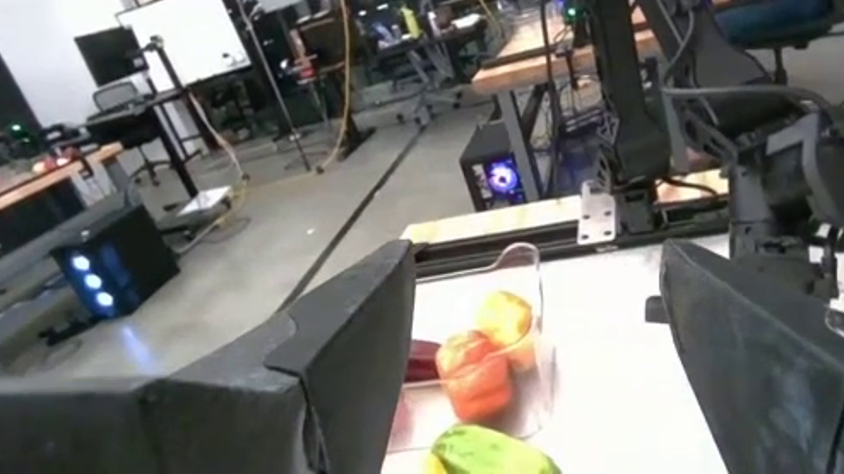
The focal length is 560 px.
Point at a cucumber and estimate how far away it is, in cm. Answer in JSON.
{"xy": [475, 449], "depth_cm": 44.7}
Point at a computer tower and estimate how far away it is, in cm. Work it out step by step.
Location: (117, 260)
Edge pixels: (94, 224), (141, 302)
Size in pixels = √((141 − 94)² + (302 − 224)²) = 91 px
Physical size ≈ 52.0 cm
Depth = focal length × physical size ÷ size in pixels = 560 × 52.0 ÷ 91 = 320.0 cm
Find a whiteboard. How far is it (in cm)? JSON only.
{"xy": [185, 17], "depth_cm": 443.2}
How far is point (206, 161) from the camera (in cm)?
544.8
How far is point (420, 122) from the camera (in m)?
5.21
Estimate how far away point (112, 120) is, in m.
3.69
